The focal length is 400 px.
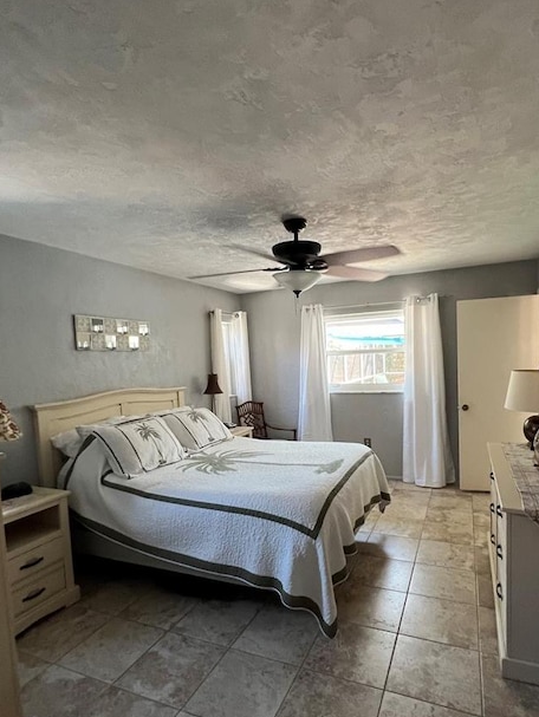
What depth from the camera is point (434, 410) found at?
4.24 metres

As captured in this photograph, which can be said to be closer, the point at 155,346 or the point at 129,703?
the point at 129,703

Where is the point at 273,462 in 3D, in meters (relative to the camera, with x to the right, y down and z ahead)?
(0.04, 0.82, 3.02)

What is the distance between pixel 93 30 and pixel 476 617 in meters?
2.99

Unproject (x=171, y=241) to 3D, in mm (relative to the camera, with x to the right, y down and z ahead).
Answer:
(-708, -847, 3097)

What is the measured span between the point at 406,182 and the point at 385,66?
91cm

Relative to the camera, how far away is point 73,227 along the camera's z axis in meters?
2.79

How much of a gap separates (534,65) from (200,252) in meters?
2.52

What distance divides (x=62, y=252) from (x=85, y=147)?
5.77 ft

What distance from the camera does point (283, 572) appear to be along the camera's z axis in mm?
2030

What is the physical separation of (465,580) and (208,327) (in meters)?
3.62

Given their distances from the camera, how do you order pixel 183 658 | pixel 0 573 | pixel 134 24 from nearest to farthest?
pixel 134 24 < pixel 0 573 < pixel 183 658

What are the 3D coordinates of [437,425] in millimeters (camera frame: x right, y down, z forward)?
(1855, 755, 4216)

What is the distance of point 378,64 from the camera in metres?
1.29

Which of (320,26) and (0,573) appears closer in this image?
(320,26)

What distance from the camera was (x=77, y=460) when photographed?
289 centimetres

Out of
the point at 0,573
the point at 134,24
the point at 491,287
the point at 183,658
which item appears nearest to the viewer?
the point at 134,24

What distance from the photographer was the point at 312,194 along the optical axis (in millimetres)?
2270

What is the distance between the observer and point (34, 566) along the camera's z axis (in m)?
2.34

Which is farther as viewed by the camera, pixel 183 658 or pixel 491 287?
pixel 491 287

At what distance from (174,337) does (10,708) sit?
332cm

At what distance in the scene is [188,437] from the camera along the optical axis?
11.4 ft

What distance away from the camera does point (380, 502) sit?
10.3 ft
